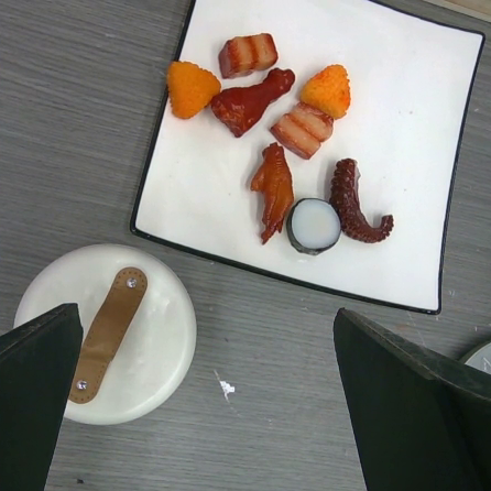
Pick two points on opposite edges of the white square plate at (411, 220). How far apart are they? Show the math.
Real size ~ 21.3 cm
Opposite edges: (165, 100), (454, 172)
Size in pixels = sqrt((454 - 165)**2 + (172 - 100)**2) = 298 px
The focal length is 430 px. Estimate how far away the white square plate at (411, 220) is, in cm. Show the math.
Distance = focal length * real size / size in pixels = 430 * 21.3 / 298 = 30.7 cm
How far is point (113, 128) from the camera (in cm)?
28.1
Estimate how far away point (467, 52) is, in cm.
31.5
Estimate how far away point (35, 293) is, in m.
0.244
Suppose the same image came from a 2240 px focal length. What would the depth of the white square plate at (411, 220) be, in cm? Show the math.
Distance = focal length * real size / size in pixels = 2240 * 21.3 / 298 = 160.1 cm
